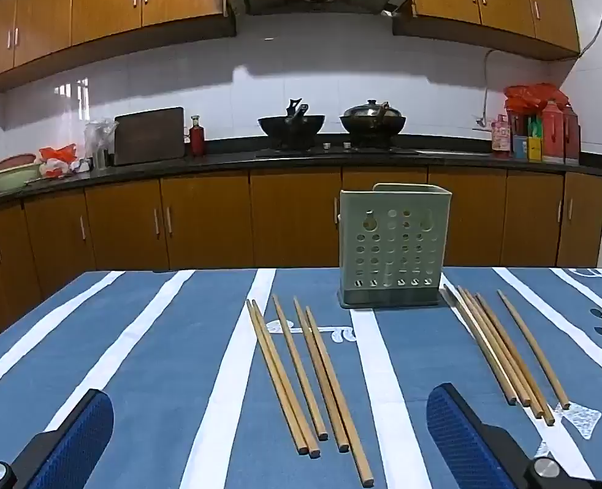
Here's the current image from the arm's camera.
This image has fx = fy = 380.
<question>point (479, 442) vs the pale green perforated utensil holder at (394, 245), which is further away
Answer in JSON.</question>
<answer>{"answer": "pale green perforated utensil holder at (394, 245)"}</answer>
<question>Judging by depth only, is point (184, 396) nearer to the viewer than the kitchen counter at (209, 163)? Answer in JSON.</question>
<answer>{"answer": true}</answer>
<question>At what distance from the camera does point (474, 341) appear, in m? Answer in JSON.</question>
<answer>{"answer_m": 0.364}</answer>
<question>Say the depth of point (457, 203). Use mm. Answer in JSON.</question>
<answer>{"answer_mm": 1586}</answer>
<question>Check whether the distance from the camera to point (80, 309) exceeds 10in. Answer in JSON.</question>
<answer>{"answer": true}</answer>
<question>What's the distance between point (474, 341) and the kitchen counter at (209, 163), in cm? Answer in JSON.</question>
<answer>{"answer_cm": 137.3}</answer>
